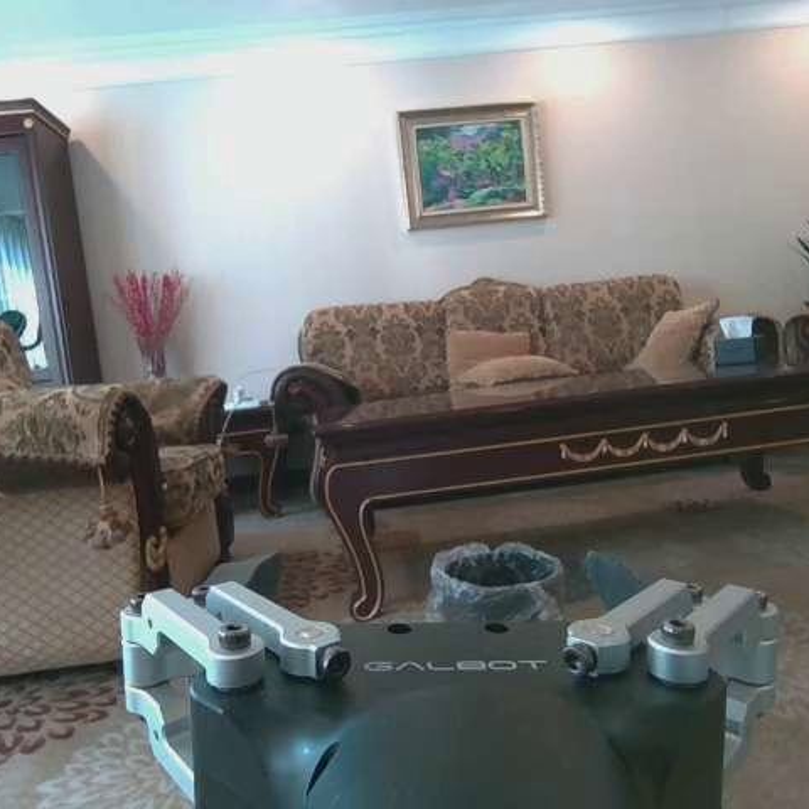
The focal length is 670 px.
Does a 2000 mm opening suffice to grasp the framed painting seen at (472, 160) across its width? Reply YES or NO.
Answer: YES
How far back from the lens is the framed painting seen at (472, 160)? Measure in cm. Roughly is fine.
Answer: 379
